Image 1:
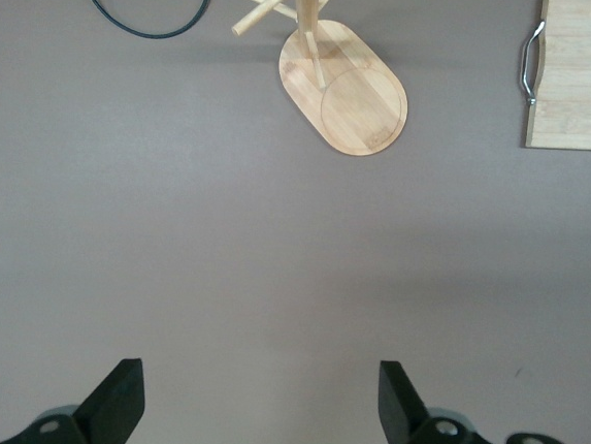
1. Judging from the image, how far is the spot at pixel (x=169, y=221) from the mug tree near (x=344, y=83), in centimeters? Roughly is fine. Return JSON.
{"answer_cm": 35}
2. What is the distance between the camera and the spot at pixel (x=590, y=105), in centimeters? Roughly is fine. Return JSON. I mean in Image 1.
{"answer_cm": 59}
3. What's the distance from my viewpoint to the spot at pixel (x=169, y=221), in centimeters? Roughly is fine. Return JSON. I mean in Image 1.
{"answer_cm": 64}
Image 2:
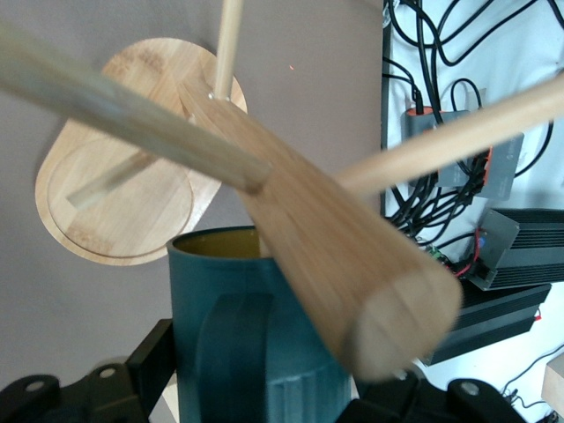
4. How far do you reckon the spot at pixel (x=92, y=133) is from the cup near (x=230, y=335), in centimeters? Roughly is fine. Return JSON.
{"answer_cm": 25}
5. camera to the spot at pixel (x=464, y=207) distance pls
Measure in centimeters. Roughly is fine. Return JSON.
{"answer_cm": 48}
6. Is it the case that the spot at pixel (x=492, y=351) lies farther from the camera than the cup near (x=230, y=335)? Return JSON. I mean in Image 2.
{"answer": true}
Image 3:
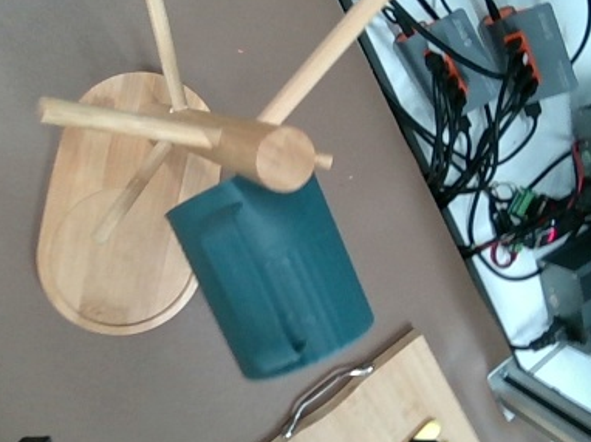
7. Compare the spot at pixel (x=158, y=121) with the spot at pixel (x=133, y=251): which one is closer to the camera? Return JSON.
{"answer": "spot at pixel (x=158, y=121)"}
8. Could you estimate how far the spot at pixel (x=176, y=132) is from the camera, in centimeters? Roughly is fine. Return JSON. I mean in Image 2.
{"answer_cm": 7}
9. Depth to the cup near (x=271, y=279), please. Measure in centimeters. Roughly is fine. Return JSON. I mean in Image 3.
{"answer_cm": 26}
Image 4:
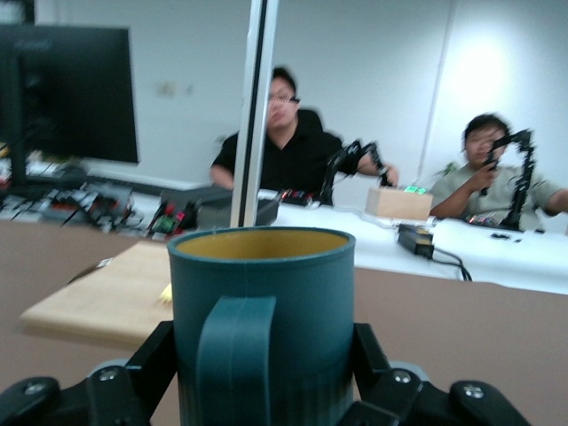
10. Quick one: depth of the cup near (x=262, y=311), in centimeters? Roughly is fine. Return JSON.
{"answer_cm": 10}
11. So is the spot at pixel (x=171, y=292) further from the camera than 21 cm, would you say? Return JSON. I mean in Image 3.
{"answer": true}
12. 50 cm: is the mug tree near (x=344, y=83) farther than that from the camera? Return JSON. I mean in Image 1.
{"answer": true}
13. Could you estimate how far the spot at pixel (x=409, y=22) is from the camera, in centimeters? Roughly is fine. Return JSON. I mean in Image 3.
{"answer_cm": 55}
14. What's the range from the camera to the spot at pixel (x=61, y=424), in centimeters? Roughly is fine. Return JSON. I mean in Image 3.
{"answer_cm": 51}
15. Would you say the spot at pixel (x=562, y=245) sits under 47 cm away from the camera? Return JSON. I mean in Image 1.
{"answer": false}
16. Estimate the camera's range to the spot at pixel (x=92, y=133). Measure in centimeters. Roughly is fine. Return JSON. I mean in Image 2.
{"answer_cm": 28}
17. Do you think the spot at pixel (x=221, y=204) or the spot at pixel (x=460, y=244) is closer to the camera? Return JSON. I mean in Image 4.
{"answer": "spot at pixel (x=221, y=204)"}
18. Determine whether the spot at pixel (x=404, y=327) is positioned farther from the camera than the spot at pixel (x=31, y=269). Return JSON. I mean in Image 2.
{"answer": false}
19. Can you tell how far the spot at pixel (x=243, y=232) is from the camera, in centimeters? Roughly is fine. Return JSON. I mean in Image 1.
{"answer_cm": 64}
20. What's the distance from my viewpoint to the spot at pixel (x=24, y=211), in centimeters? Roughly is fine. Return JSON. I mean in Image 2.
{"answer_cm": 29}
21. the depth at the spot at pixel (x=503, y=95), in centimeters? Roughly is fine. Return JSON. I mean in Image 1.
{"answer_cm": 61}
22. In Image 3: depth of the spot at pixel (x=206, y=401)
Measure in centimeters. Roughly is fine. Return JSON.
{"answer_cm": 56}
